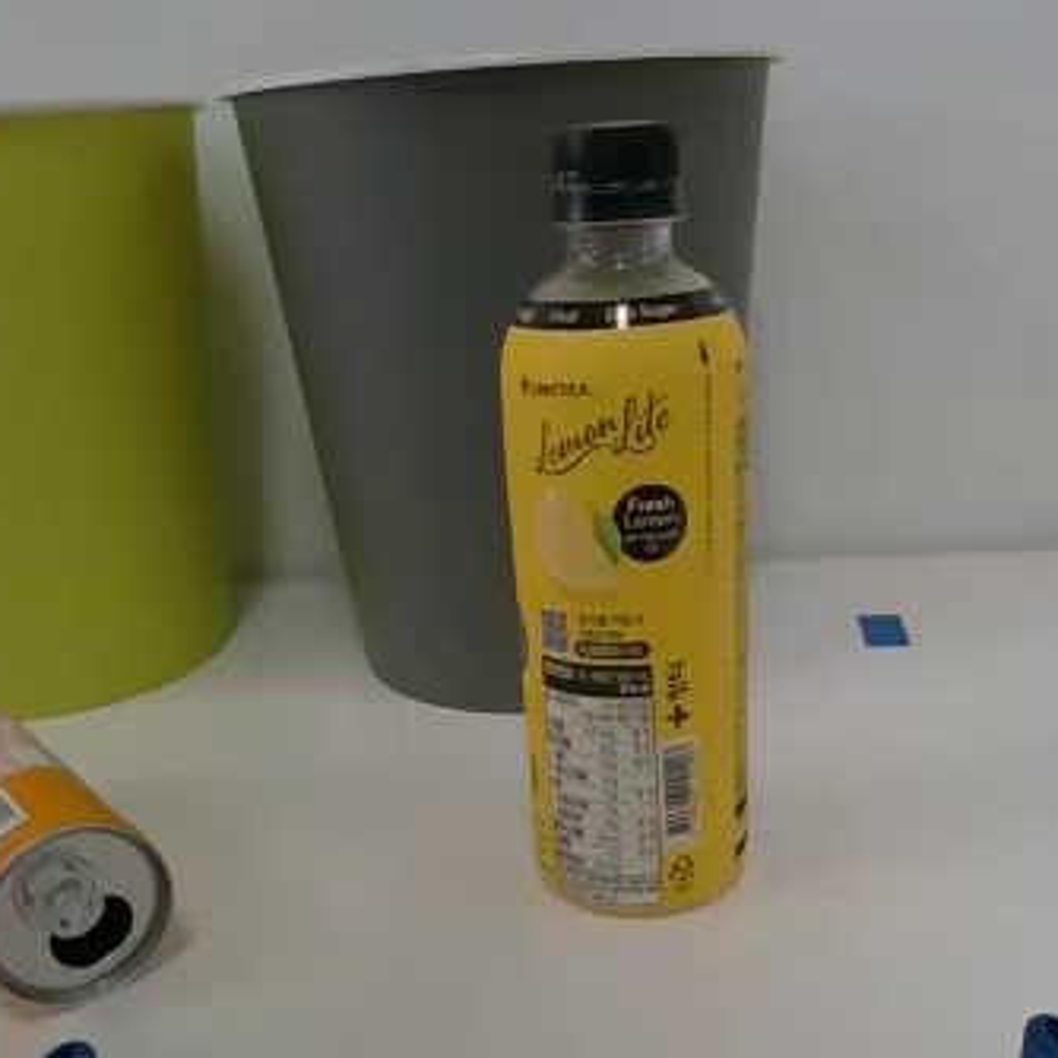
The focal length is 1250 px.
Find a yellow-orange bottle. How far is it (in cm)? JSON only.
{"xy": [622, 403], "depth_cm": 29.1}
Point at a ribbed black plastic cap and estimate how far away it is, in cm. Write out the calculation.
Location: (622, 172)
Edge pixels: (555, 172), (676, 172)
Apparent size = 676 − 555 = 121 px
Physical size ≈ 2.8 cm
Distance from the camera = focal length × physical size ÷ apparent size = 1250 × 2.8 ÷ 121 = 28.9 cm
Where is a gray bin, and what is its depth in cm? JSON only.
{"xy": [400, 248], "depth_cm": 40.5}
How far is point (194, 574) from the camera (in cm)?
54.5
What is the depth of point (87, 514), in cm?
49.0
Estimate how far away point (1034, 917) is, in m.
0.347
